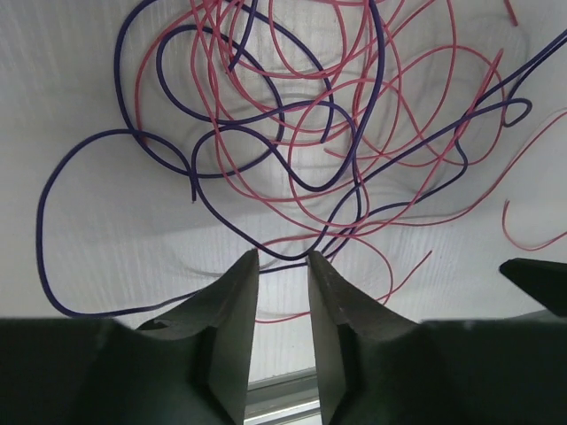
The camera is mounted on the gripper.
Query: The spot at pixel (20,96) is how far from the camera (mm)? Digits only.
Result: 122
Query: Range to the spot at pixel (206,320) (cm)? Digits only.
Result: 7.6
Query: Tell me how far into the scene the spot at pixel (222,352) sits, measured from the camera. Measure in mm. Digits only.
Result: 70
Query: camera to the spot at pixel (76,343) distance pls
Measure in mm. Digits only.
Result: 33
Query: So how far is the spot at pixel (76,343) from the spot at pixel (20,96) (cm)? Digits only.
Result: 12.6
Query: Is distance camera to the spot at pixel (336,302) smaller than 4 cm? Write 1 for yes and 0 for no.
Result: 0
